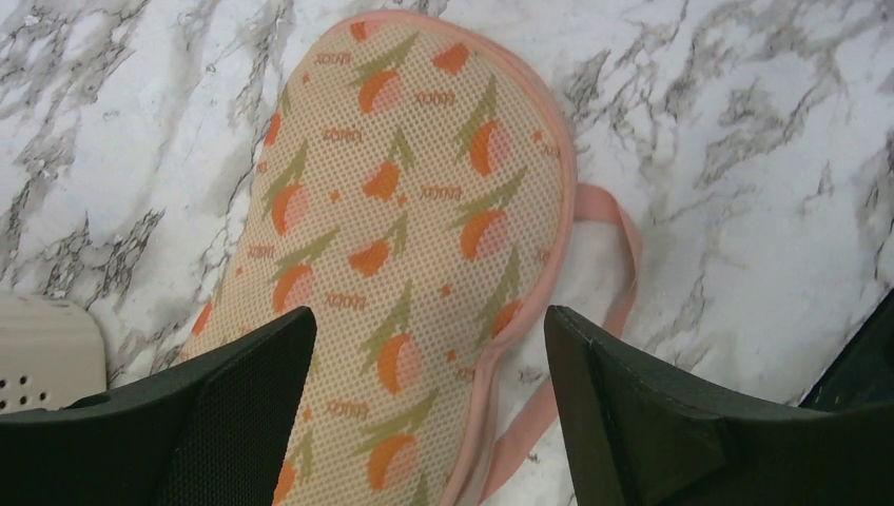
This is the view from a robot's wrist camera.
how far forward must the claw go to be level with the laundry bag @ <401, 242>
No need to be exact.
around 77 mm

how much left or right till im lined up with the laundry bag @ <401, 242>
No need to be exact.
left by 18 mm

